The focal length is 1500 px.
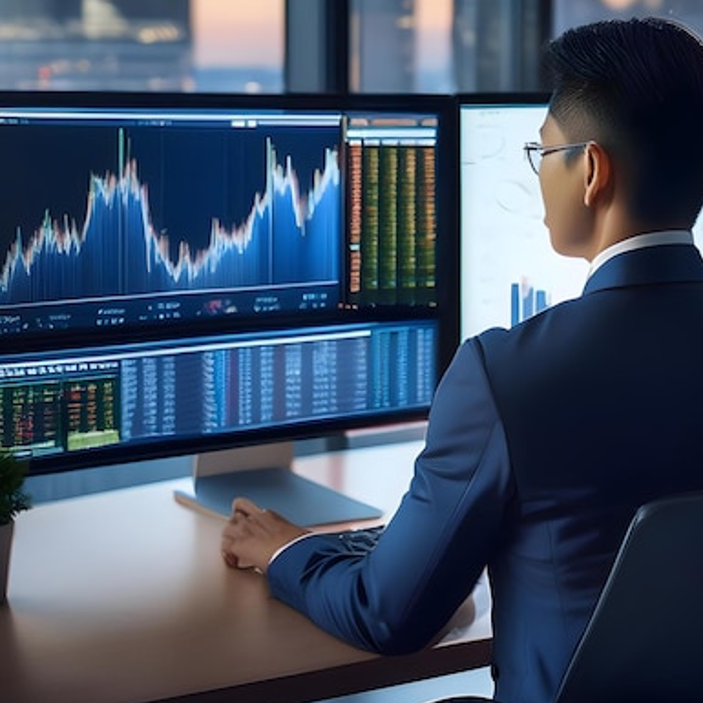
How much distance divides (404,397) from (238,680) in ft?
2.68

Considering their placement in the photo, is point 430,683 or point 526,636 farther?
point 430,683

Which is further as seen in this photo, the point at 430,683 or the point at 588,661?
the point at 430,683

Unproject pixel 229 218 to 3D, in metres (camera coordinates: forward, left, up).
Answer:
(2.08, 0.17, 0.19)

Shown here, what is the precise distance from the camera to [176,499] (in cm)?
220

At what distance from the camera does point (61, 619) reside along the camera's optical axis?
1.71m

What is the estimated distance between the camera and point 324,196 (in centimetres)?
217

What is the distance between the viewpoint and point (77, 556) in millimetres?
1953

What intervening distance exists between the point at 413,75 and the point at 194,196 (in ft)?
4.28

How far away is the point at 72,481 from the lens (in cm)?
269

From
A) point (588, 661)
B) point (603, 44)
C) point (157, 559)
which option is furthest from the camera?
point (157, 559)

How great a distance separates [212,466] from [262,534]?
38cm

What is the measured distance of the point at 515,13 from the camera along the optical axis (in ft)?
10.9

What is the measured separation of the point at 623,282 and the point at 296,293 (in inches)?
30.7

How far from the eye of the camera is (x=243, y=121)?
2.08 metres

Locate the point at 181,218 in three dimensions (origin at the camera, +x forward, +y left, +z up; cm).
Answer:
(204, 23, 18)

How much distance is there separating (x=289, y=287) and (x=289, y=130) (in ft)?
0.74

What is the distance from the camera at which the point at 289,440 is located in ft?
7.14

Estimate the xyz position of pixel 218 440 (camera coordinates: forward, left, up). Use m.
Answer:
(2.10, 0.19, -0.12)

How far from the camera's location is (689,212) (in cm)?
150

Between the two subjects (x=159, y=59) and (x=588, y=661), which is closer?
(x=588, y=661)

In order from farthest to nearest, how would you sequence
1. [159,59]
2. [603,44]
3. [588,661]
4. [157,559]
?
1. [159,59]
2. [157,559]
3. [603,44]
4. [588,661]

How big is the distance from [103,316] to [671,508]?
102cm
